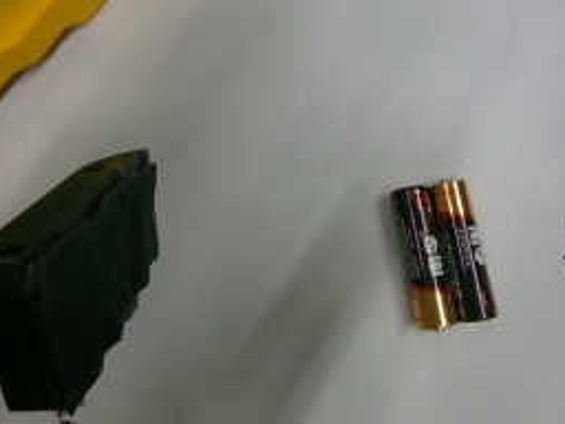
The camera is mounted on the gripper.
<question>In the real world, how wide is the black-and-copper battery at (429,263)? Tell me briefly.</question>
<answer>About 1.4 cm, judging by the image.</answer>
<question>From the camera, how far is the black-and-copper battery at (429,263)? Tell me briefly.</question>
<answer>It's roughly 16.1 cm from the lens.</answer>
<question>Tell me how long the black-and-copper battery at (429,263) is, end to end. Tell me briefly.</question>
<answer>Looks like 4.8 cm.</answer>
